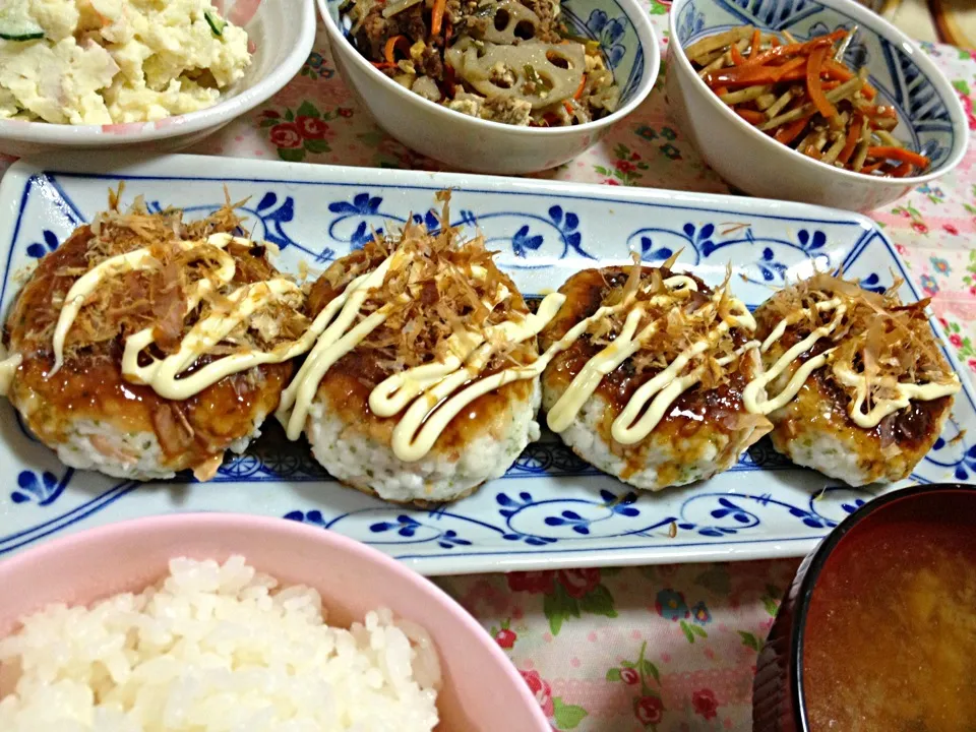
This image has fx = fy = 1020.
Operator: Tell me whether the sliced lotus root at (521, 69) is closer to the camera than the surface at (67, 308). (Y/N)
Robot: N
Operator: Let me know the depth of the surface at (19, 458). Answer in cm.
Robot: approx. 24 cm
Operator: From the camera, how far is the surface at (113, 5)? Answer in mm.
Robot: approx. 281 mm
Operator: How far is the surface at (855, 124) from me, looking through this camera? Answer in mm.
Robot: approx. 377 mm
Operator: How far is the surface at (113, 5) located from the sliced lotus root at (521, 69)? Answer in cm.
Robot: approx. 13 cm
